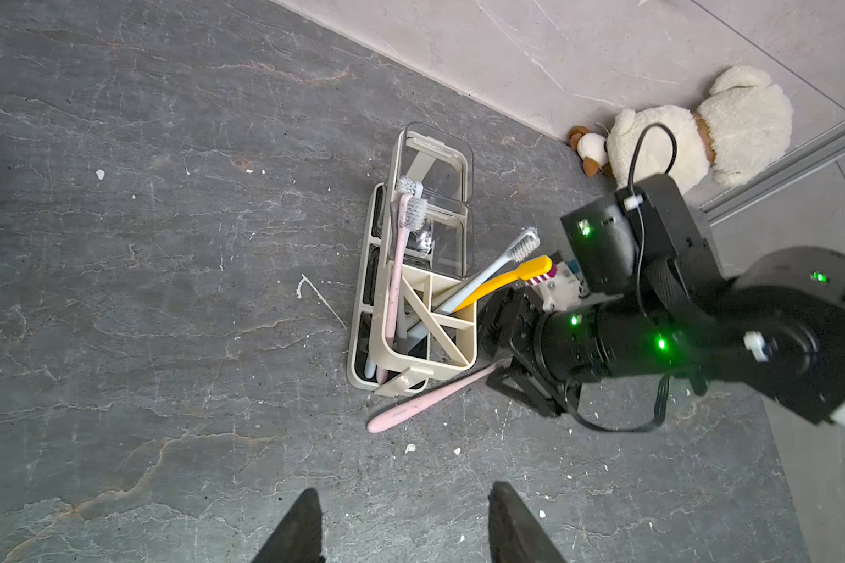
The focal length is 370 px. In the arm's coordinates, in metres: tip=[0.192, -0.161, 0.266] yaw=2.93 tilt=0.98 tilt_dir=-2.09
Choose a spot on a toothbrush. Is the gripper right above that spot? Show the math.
Toothbrush: at (428, 401)
Spot straight below the gripper: (282, 497)
Error right in the picture ≈ 0.133 m
Error up in the picture ≈ 0.082 m
Picture right, in the arm's axes = (cos(yaw), sin(yaw)) = (cos(2.93), sin(2.93)) = (-0.978, 0.210)
Picture up, in the arm's axes = (-sin(yaw), cos(yaw)) = (-0.210, -0.978)
Move = error right × picture right + error up × picture up = 0.133 × (-0.978, 0.210) + 0.082 × (-0.210, -0.978) = (-0.147, -0.052) m
Goal = tip + move = (0.192, -0.161) + (-0.147, -0.052) = (0.045, -0.213) m
Distance to move = √((-0.147)² + (-0.052)²) = 0.156 m
Lined up (within 0.02 m)? 0.156 ≥ 0.02, so no
